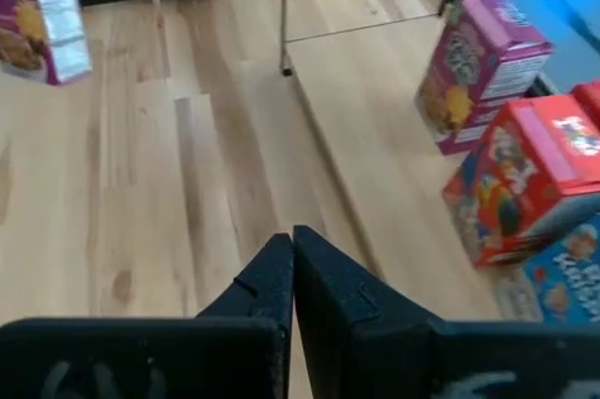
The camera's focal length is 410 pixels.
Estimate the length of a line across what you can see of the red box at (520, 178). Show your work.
True size ~ 12.2 cm
Edges: (455, 222), (595, 128)
Size in pixels = sqrt((595 - 455)**2 + (222 - 128)**2) = 169 px
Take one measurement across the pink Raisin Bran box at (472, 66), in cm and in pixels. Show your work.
True size ~ 12.2 cm
Edges: (423, 117), (522, 15)
Size in pixels = sqrt((522 - 423)**2 + (117 - 15)**2) = 142 px
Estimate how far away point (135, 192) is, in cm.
43.1
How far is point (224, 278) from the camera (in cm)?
37.6
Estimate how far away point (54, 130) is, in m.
0.483
